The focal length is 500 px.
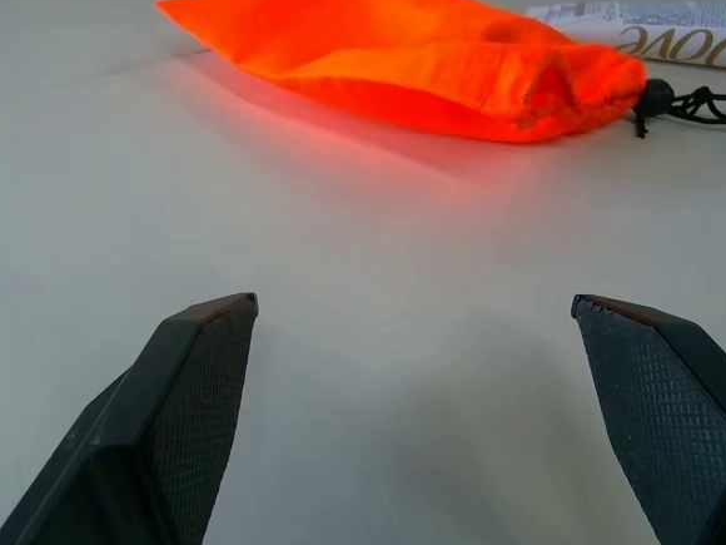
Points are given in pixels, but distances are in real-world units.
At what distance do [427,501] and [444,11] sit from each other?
211mm

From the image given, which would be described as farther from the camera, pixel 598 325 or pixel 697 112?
pixel 697 112

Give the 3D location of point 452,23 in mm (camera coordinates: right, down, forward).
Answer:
(40, -111, 220)

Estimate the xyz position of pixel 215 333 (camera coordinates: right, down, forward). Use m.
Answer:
(-0.023, 0.010, 0.079)

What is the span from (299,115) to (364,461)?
6.24 inches

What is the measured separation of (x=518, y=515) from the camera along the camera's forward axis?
0.095m

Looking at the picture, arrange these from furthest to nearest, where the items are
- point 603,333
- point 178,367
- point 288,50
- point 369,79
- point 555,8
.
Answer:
point 555,8, point 288,50, point 369,79, point 603,333, point 178,367

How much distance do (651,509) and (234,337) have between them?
7.2 cm

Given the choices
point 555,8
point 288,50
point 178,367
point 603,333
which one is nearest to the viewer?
point 178,367

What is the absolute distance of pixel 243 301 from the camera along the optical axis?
0.093 m

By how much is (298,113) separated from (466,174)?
0.264 ft

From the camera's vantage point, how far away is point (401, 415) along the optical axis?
0.359 feet

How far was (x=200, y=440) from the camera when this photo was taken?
2.83 inches

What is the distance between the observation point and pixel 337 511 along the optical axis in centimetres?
9.2

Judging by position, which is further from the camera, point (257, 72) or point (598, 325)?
point (257, 72)

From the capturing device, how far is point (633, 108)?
21.3 centimetres

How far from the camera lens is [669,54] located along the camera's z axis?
0.261 metres

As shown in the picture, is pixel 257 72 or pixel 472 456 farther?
pixel 257 72

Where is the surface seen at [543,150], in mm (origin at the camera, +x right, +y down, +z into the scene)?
(72, -49, 196)

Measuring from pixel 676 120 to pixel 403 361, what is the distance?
0.616 ft

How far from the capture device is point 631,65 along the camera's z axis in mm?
207

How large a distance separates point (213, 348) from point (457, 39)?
18.7cm

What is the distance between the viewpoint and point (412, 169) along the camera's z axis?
18.8 cm
